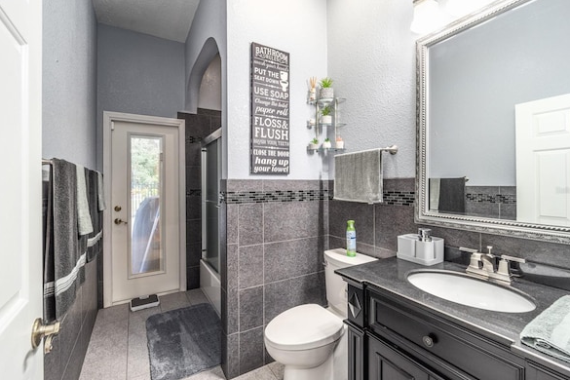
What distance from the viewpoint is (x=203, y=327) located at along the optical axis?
2.27 metres

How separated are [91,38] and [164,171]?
134 centimetres

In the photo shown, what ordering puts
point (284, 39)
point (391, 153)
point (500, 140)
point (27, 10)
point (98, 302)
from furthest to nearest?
point (98, 302)
point (284, 39)
point (391, 153)
point (500, 140)
point (27, 10)

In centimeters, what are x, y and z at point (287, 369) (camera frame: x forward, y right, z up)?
(141, 1, -96)

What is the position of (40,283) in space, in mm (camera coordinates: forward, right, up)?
(691, -660, -251)

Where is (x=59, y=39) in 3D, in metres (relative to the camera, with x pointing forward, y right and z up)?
(1.31, -1.15, 0.77)

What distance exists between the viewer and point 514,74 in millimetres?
1135

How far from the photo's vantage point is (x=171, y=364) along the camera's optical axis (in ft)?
5.92

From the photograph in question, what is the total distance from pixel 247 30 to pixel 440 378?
205 cm

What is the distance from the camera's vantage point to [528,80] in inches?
43.2

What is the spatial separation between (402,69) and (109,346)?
2.85m

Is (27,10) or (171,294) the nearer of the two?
(27,10)

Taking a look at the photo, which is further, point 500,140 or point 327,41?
point 327,41

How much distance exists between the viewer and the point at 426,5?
136 centimetres

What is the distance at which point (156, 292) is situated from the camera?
2902 mm

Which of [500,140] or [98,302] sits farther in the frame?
[98,302]

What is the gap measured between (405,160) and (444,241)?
48 cm

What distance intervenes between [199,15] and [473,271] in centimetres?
283

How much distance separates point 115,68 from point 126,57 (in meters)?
0.18

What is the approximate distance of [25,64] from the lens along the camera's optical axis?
0.60m

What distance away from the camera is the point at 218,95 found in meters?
3.26

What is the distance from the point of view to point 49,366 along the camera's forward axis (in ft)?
3.49

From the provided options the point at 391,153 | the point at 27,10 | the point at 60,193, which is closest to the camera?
the point at 27,10
